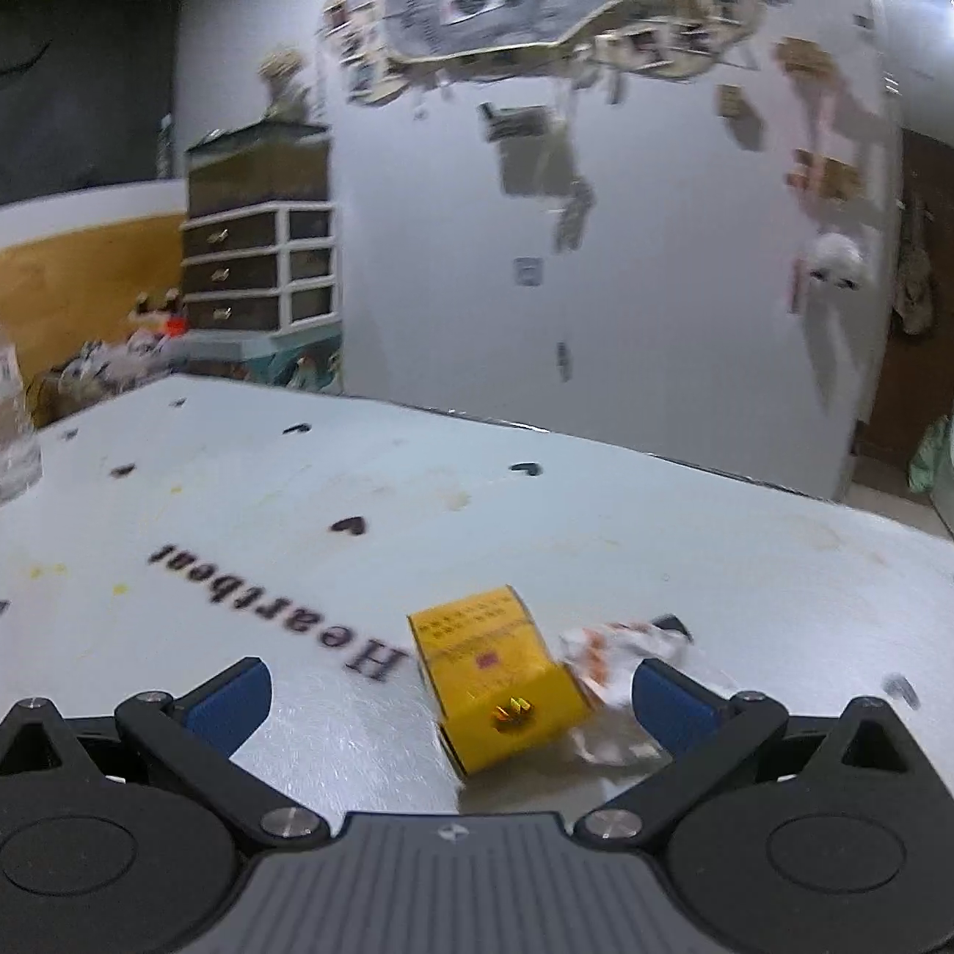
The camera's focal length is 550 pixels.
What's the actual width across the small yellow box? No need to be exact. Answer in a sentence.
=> Edge to edge, the small yellow box spans 5 cm.
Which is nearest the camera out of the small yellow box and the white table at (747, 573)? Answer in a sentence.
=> In the depth comparison of the small yellow box and the white table, the closer one is the small yellow box.
